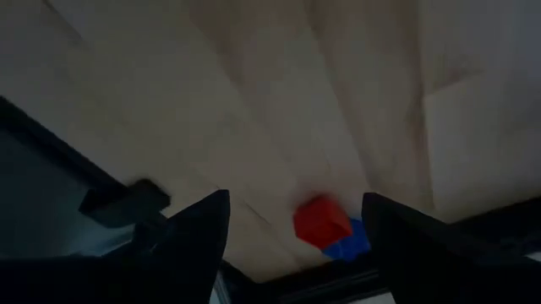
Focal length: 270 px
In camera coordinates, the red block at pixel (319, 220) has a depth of 0.20 m.
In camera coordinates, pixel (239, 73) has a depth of 0.14 m.
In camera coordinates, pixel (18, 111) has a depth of 0.14 m.
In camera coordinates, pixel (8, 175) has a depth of 0.17 m.
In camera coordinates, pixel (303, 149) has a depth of 0.18 m.
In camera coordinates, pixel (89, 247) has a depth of 0.23 m.
